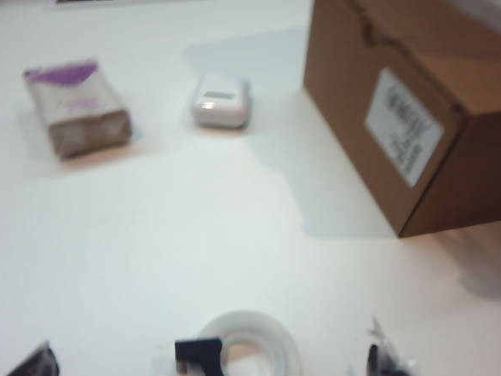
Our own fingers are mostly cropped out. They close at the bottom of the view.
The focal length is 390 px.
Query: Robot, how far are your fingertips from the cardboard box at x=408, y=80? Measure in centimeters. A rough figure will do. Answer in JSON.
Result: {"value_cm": 17}
